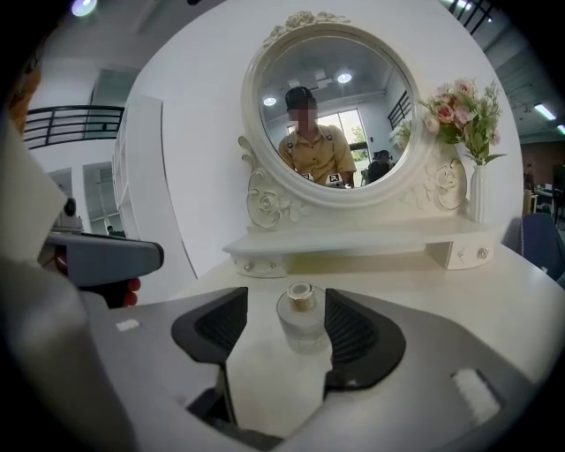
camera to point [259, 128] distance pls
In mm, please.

About 337 mm

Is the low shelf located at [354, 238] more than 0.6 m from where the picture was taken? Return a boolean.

False

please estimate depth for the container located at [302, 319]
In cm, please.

About 13.4 cm

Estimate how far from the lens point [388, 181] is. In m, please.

About 0.264 m

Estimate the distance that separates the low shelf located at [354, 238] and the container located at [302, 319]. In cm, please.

About 19.2 cm

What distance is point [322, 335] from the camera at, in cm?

About 13.2 cm

